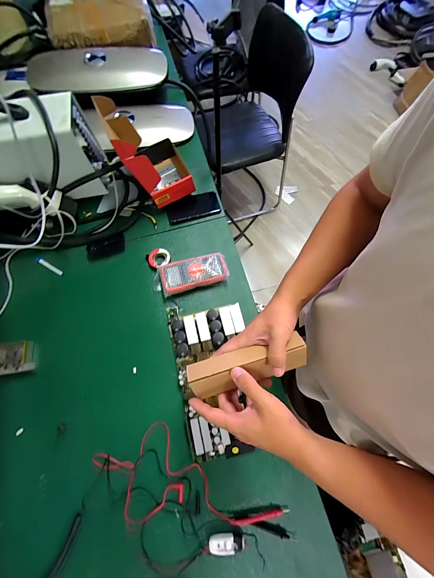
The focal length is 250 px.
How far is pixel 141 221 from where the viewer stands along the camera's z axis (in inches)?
30.62

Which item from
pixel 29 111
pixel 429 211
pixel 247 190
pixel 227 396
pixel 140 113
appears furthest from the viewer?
pixel 247 190

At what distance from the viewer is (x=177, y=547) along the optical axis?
0.517m

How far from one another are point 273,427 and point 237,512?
387 mm

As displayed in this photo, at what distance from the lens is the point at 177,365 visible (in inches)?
25.08

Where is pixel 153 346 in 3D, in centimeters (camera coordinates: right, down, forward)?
(-17.1, 15.5, 66.9)

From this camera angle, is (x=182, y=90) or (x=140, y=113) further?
(x=182, y=90)

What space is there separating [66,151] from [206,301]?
53.1 centimetres

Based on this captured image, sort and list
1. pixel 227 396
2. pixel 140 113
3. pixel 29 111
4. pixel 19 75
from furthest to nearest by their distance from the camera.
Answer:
pixel 19 75, pixel 140 113, pixel 29 111, pixel 227 396

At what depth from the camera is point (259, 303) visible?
1438mm

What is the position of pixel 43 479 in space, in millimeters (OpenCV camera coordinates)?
(-394, 434, 569)

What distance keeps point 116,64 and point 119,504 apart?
1274 mm

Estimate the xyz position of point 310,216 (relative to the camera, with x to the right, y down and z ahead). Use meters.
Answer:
(0.616, -0.481, 1.652)

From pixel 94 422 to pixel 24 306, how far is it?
380 millimetres

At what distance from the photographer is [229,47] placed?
138.5 centimetres

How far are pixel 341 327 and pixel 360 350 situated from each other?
0.123 ft

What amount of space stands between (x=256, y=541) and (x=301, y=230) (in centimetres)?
150.9

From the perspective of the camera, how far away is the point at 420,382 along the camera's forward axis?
0.233 m

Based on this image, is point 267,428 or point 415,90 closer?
point 267,428

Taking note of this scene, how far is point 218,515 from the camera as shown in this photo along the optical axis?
1.754 ft

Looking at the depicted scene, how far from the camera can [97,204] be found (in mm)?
798

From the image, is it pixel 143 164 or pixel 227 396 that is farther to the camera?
pixel 143 164

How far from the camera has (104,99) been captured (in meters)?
0.633
